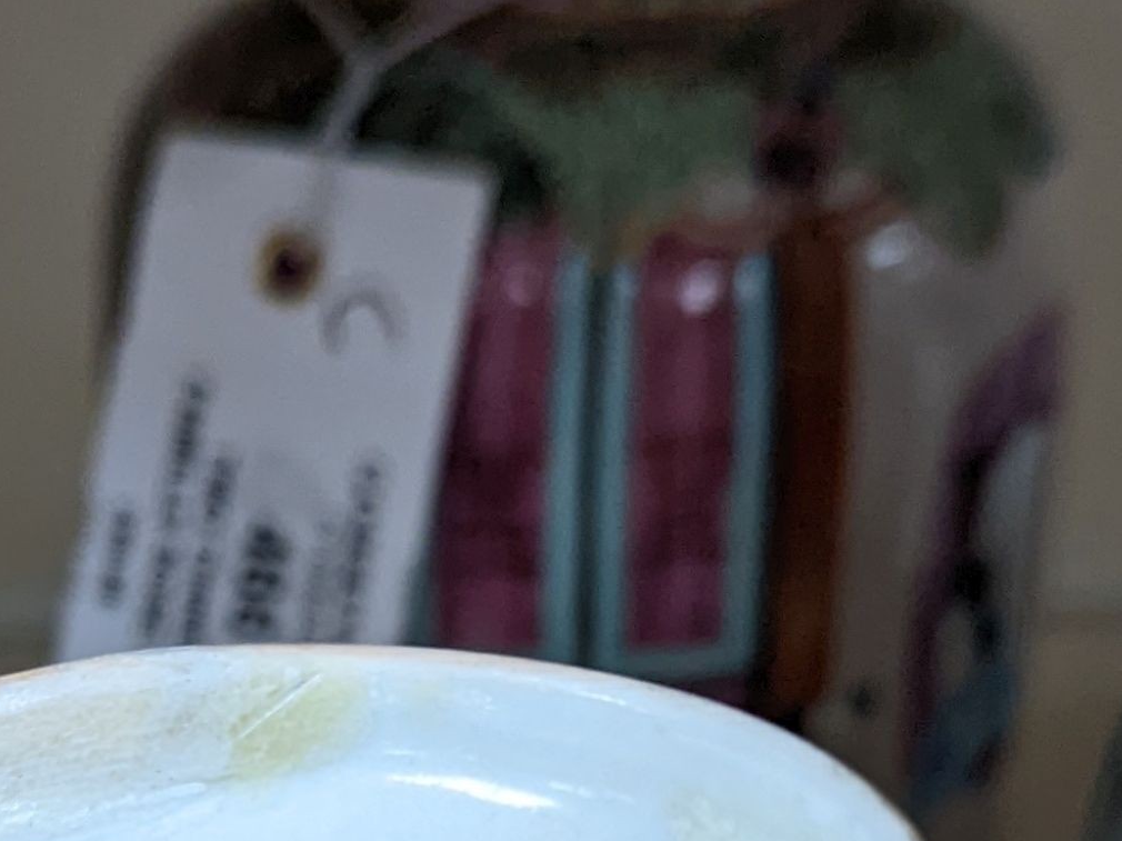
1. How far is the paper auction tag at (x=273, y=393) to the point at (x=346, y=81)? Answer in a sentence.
The distance separating the paper auction tag at (x=273, y=393) and the point at (x=346, y=81) is roughly 3.2 cm.
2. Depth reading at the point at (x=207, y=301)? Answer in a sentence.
The estimated depth of the point at (x=207, y=301) from the camera is 55.7 cm.
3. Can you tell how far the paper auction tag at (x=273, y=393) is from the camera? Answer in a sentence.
The distance from the camera to the paper auction tag at (x=273, y=393) comes out to 55.4 cm.
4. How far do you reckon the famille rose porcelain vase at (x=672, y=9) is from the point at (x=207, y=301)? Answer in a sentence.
The Euclidean distance from the famille rose porcelain vase at (x=672, y=9) to the point at (x=207, y=301) measures 5.4 cm.
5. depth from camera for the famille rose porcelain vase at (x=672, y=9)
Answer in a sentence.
The picture puts the famille rose porcelain vase at (x=672, y=9) at a depth of 55.3 cm.
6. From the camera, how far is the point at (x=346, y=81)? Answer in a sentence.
By my estimate, the point at (x=346, y=81) is 55.4 cm from the camera.
